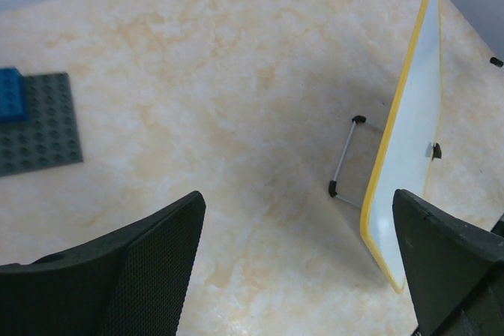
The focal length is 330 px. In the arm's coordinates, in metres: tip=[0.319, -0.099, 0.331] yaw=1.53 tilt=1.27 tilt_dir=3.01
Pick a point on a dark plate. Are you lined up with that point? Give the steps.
Dark plate: at (28, 137)
Where the gripper would land, going straight down: (230, 257)
Offset right in the picture ≈ -0.258 m
Offset up in the picture ≈ 0.131 m
Picture right, in the arm's axes = (cos(yaw), sin(yaw)) = (cos(1.53), sin(1.53)) = (0.041, 0.999)
Picture up, in the arm's axes = (-sin(yaw), cos(yaw)) = (-0.999, 0.041)
Move = offset right * picture right + offset up * picture up = -0.258 * (0.041, 0.999) + 0.131 * (-0.999, 0.041) = (-0.141, -0.252) m
Goal = tip + move = (0.319, -0.099) + (-0.141, -0.252) = (0.178, -0.351) m
Distance to move = sqrt((-0.141)^2 + (-0.252)^2) = 0.289 m
Lined up (within 0.02 m)? 0.289 >= 0.02, so no
